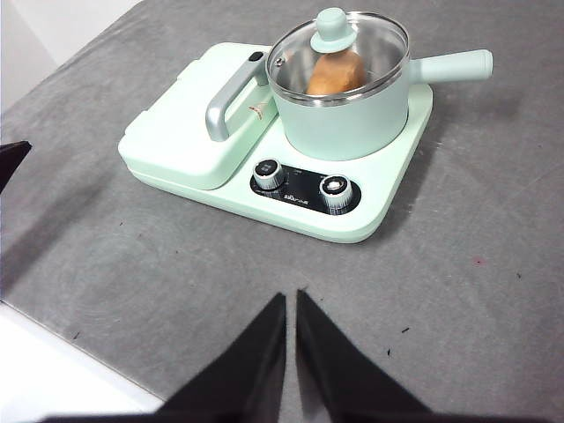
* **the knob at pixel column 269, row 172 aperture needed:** 3 centimeters
